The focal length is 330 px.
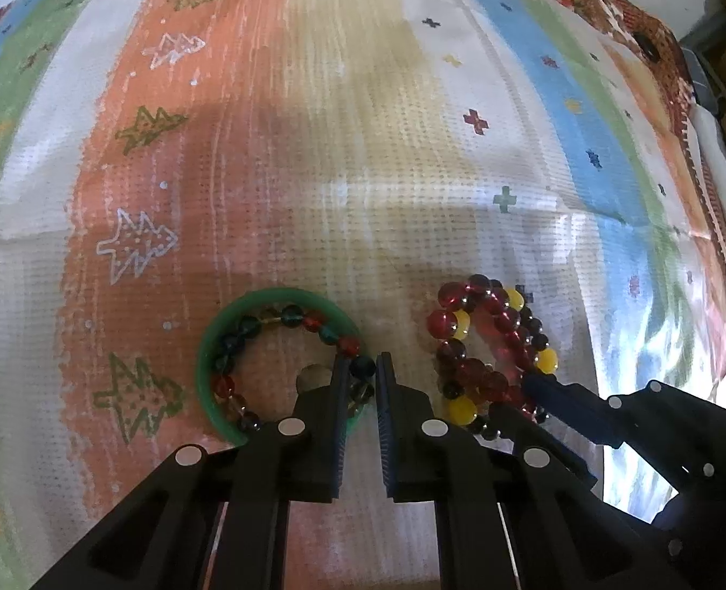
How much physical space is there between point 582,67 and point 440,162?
1.120ft

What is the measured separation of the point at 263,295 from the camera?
132mm

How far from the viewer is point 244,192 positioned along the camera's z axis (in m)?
0.138

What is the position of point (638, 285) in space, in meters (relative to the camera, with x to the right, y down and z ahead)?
(0.233, -0.006, 0.208)

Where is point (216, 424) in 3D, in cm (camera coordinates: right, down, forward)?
(-5.9, 5.3, 11.9)

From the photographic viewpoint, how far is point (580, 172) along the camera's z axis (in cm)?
20.7

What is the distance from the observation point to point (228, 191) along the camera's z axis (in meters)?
0.137

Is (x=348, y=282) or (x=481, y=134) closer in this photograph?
(x=348, y=282)

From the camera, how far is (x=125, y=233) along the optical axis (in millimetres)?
120

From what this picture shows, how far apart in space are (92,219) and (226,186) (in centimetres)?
7.0

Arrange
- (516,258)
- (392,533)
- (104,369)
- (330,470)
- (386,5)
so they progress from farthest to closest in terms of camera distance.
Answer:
(386,5), (516,258), (392,533), (104,369), (330,470)

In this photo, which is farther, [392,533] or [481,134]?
[481,134]

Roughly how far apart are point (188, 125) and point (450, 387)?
18.3cm

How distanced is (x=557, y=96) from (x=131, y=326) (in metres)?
0.357

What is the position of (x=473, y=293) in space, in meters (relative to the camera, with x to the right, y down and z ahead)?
(0.053, 0.000, 0.154)

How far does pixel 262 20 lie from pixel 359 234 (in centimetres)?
17.2

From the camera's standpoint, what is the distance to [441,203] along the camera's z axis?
6.38 inches

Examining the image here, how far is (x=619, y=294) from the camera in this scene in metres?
0.194

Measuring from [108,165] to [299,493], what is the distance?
6.56 inches

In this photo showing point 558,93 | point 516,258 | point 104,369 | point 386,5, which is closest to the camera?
point 104,369

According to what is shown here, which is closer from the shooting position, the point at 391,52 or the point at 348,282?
the point at 348,282

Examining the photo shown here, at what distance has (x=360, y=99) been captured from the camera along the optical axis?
0.534 feet

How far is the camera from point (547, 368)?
15.7cm
